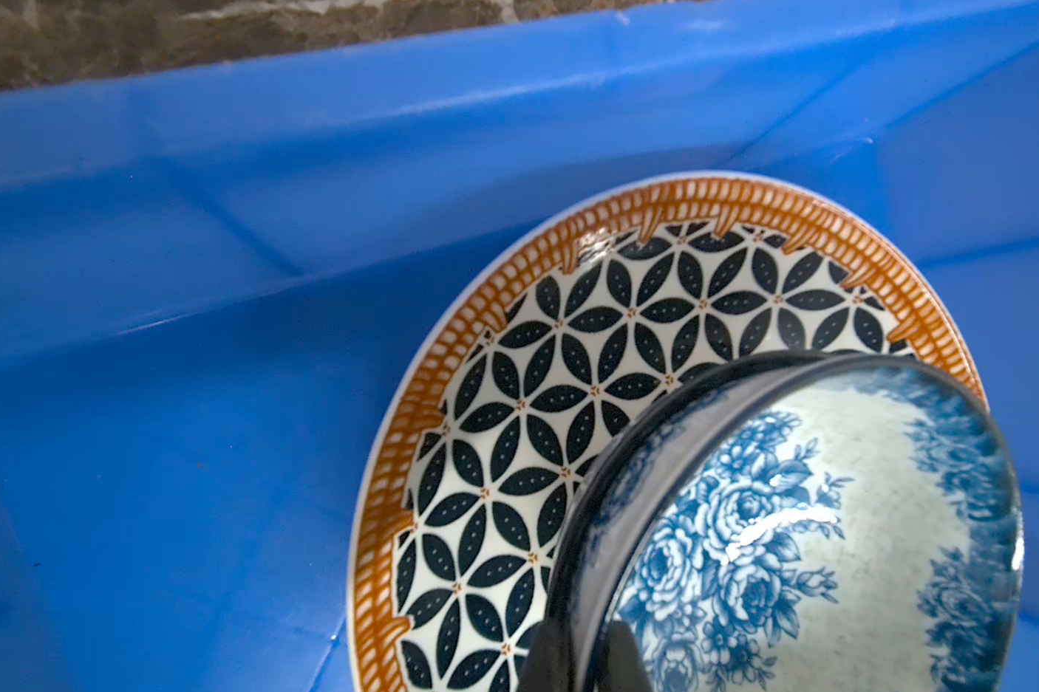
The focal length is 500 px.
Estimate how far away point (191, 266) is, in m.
0.115
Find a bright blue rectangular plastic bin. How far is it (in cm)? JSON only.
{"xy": [108, 313], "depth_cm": 12.9}
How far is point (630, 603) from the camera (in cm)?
11.9
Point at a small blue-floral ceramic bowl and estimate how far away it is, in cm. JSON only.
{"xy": [799, 557], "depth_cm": 14.1}
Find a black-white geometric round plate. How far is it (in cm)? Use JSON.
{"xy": [530, 427], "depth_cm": 15.3}
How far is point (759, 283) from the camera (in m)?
0.163
